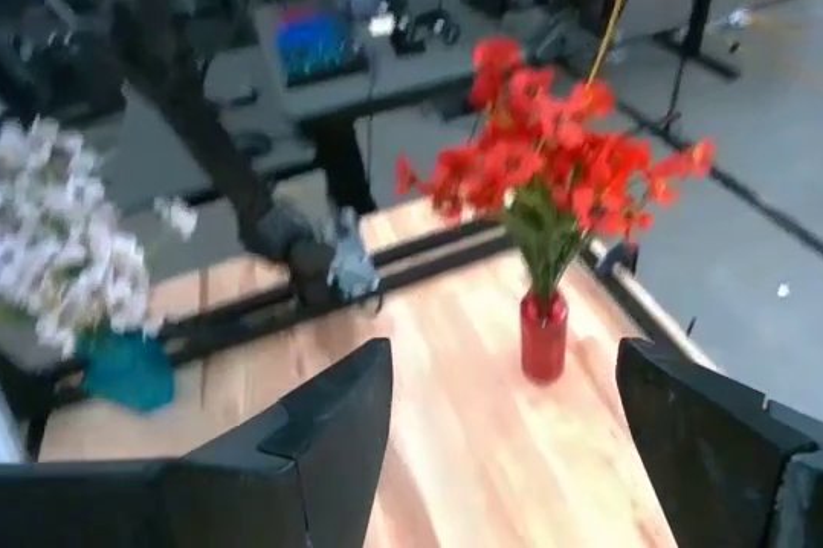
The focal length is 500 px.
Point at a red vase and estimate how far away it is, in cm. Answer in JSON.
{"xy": [542, 318], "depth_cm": 51.9}
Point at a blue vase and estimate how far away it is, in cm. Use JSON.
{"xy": [129, 377], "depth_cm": 55.9}
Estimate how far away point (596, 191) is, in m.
0.299
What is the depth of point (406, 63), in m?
0.931
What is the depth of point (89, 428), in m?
0.600
